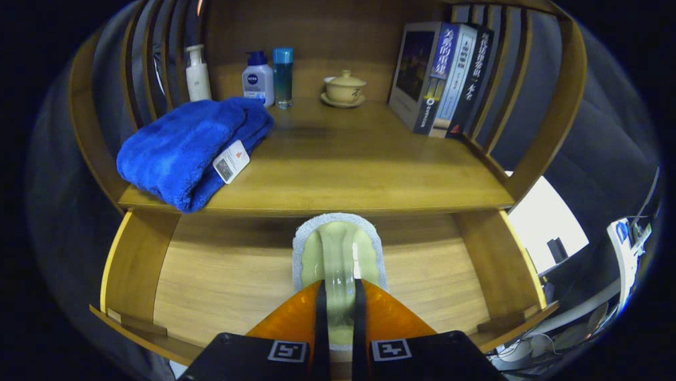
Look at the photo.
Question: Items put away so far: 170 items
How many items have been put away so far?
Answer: 170 items

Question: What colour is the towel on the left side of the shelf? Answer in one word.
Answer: Blue

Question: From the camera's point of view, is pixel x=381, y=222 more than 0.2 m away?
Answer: yes

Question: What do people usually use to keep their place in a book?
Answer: A bookmark

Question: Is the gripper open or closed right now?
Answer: Closed or nearly closed, around an object

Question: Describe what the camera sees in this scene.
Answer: A gripper with orange fingers is holding a pale green item with a fuzzy light edge in front of an open wooden drawer. On the wooden shelf above are a folded towel, a few bottles, a lidded cup on a saucer and some upright books. Dark fabric surrounds the shelf unit.

